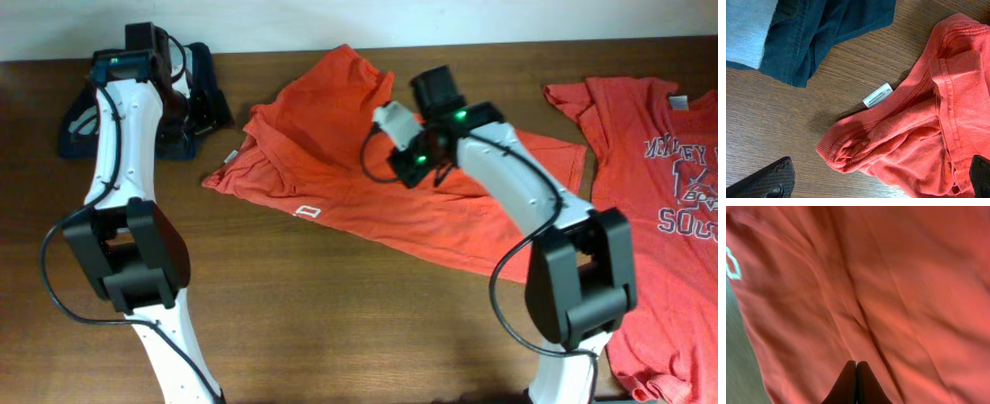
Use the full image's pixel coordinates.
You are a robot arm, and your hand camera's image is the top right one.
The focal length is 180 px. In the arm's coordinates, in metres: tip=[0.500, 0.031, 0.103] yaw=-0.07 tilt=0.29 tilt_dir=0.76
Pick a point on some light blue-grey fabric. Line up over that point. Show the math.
Light blue-grey fabric: at (731, 28)
Spot straight below the gripper: (864, 109)
Offset right in the image ≈ -0.077 m
Offset up in the image ≈ 0.071 m
Image right, in the arm's axes = (cos(yaw), sin(yaw)) = (cos(-0.07), sin(-0.07)) = (0.998, -0.070)
Image up, in the arm's axes = (-sin(yaw), cos(yaw)) = (0.070, 0.998)
Move = offset right * image right + offset up * image up = -0.077 * (0.998, -0.070) + 0.071 * (0.070, 0.998) = (-0.072, 0.076) m
New position = tip + move = (0.500, 0.031) + (-0.072, 0.076) = (0.428, 0.107) m
Distance to move = sqrt((-0.072)^2 + 0.076^2) = 0.105 m
Lined up already (within 0.02 m)? 0.105 >= 0.02, so no
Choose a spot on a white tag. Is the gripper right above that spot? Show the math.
White tag: at (878, 95)
Spot straight below the gripper: (864, 109)
Offset right in the image ≈ 0.015 m
Offset up in the image ≈ 0.015 m
Image right, in the arm's axes = (cos(yaw), sin(yaw)) = (cos(-0.07), sin(-0.07)) = (0.998, -0.070)
Image up, in the arm's axes = (-sin(yaw), cos(yaw)) = (0.070, 0.998)
Move = offset right * image right + offset up * image up = 0.015 * (0.998, -0.070) + 0.015 * (0.070, 0.998) = (0.016, 0.014) m
New position = tip + move = (0.500, 0.031) + (0.016, 0.014) = (0.516, 0.045) m
Distance to move = sqrt(0.016^2 + 0.014^2) = 0.021 m
Lined up (within 0.02 m)? 0.021 >= 0.02, so no
